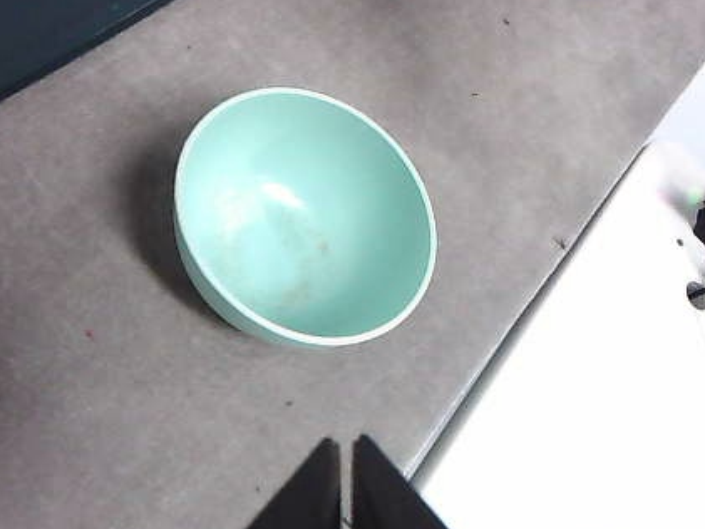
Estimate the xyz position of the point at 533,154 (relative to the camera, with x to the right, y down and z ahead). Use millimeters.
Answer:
(113, -69, 480)

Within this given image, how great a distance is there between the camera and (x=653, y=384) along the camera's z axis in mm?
451

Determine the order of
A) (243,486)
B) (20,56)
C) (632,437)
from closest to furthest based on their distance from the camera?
(243,486)
(20,56)
(632,437)

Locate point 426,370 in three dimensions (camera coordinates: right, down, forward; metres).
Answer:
(0.038, 0.054, 0.387)

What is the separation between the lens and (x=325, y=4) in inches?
17.66

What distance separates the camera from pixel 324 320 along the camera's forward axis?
0.346 metres

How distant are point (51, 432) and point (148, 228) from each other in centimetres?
10.0

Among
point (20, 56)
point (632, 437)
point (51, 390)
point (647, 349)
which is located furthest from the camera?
point (647, 349)

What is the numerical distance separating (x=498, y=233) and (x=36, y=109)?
25.3cm

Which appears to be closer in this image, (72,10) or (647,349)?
(72,10)

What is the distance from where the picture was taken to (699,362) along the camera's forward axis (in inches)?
18.67

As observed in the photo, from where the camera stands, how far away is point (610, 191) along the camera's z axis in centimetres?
50.2

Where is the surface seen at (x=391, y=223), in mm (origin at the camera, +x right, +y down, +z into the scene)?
(18, -20, 362)

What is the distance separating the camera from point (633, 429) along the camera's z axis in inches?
16.99

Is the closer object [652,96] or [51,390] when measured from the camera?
[51,390]

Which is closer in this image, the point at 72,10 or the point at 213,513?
the point at 213,513

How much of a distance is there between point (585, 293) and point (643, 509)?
12.4 centimetres

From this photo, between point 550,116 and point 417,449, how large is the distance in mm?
249

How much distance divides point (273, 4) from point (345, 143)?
11.9cm

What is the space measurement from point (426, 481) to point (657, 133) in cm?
32.4

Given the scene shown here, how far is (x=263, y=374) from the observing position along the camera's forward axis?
0.347 metres

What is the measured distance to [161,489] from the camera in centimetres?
30.8

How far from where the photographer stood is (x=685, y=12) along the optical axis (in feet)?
2.038
